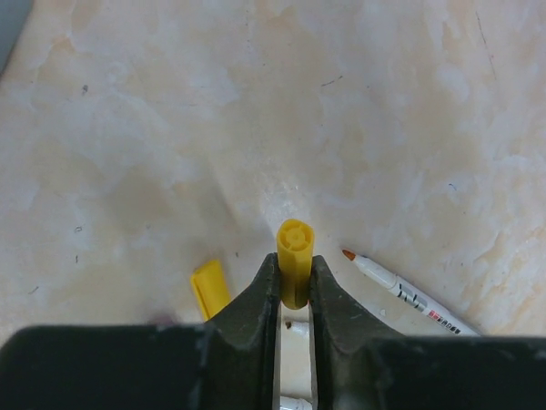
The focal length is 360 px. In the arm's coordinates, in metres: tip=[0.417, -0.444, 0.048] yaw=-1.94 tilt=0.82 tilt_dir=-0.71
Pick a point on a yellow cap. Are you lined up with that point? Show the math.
Yellow cap: pixel (296, 237)
Where the gripper would land if it went straight down: (279, 252)
Offset right in the picture ≈ -0.010 m (measured parallel to the ground, though from here the point appears right of the landing spot)
Offset up in the picture ≈ 0.017 m
Picture right, in the arm's axes = (cos(yaw), sin(yaw)) = (cos(-1.94), sin(-1.94)) = (-0.361, -0.933)
Picture up, in the arm's axes = (-sin(yaw), cos(yaw)) = (0.933, -0.361)
Move = offset right * picture right + offset up * picture up = -0.010 * (-0.361, -0.933) + 0.017 * (0.933, -0.361) = (0.019, 0.003) m
Target = tip + move = (0.417, -0.444) + (0.019, 0.003) = (0.436, -0.441) m
Length of the move = sqrt(0.019^2 + 0.003^2) = 0.019 m
Lined up (within 0.02 m)? 0.019 < 0.02, so yes
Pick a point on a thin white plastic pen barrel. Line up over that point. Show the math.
Thin white plastic pen barrel: pixel (391, 281)
Where the gripper would land if it went straight down: (279, 252)
Offset right in the picture ≈ 0.061 m
Offset up in the picture ≈ -0.020 m
Picture right, in the arm's axes = (cos(yaw), sin(yaw)) = (cos(-1.94), sin(-1.94)) = (-0.361, -0.933)
Picture up, in the arm's axes = (-sin(yaw), cos(yaw)) = (0.933, -0.361)
Move = offset right * picture right + offset up * picture up = 0.061 * (-0.361, -0.933) + (-0.020) * (0.933, -0.361) = (-0.041, -0.050) m
Target = tip + move = (0.417, -0.444) + (-0.041, -0.050) = (0.376, -0.494) m
Length of the move = sqrt((-0.041)^2 + (-0.050)^2) = 0.065 m
Lined up already (within 0.02 m)? 0.065 >= 0.02, so no
